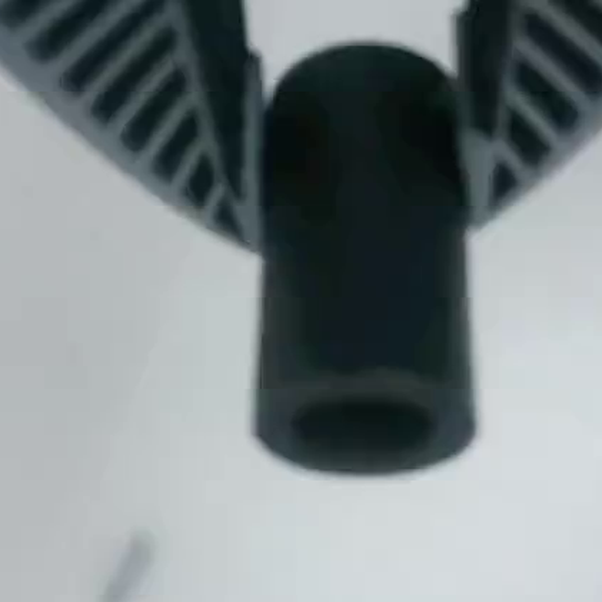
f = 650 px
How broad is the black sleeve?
0.035 meters
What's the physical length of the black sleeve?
0.077 meters
